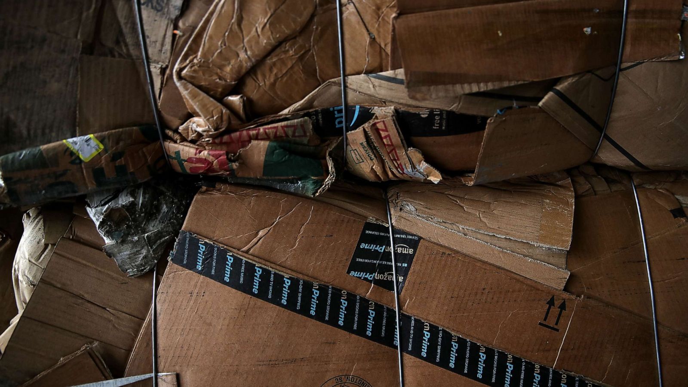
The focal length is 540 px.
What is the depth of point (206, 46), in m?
0.904
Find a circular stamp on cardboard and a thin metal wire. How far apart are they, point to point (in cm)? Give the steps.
Circular stamp on cardboard: at (346, 381), depth ≈ 99.7 cm
Thin metal wire: at (649, 279), depth ≈ 100.3 cm
Gap across the image ≈ 59.1 cm
Depth gap = 100.3 - 99.7 = 0.6 cm
Straight-line distance = √(gap across the image² + depth gap²) = √(59.1² + 0.6²) = 59.1 cm
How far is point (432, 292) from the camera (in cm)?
100.9
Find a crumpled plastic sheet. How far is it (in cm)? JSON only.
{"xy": [139, 221], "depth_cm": 98.8}
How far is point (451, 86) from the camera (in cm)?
85.1
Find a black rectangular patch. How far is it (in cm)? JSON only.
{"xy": [381, 255], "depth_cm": 103.0}
